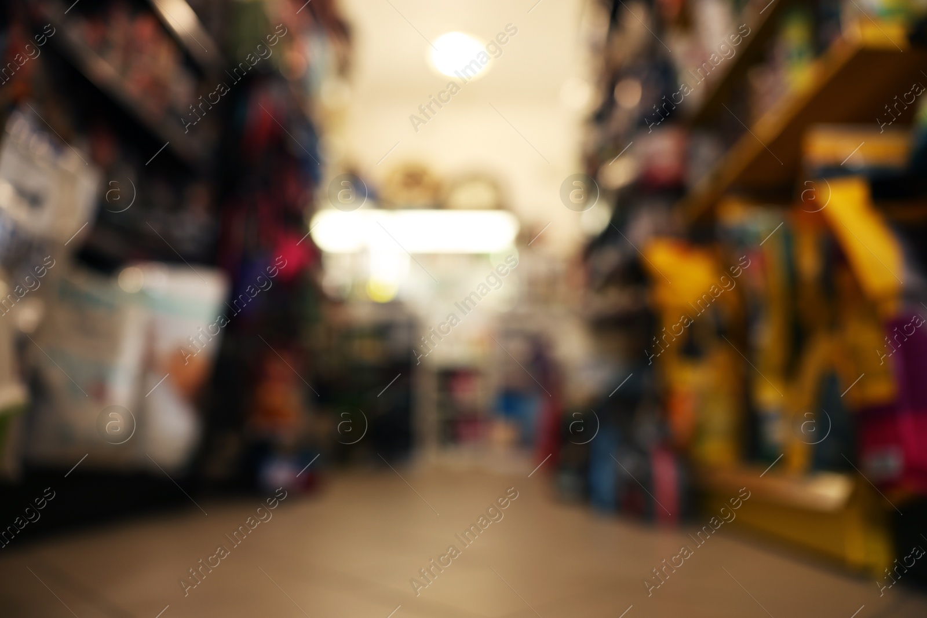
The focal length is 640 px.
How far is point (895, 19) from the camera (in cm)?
127.2
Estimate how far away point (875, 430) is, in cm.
124.5
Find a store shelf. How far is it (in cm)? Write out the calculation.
Pixel: (807, 512)
Opposite edges: (698, 475), (889, 540)
Apparent size = sqrt((889 - 698)**2 + (540 - 475)**2) = 202 px
Physical size ~ 45.0 cm
Distance = focal length * physical size / apparent size = 640 * 45.0 / 202 = 142.6 cm
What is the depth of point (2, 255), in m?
1.143
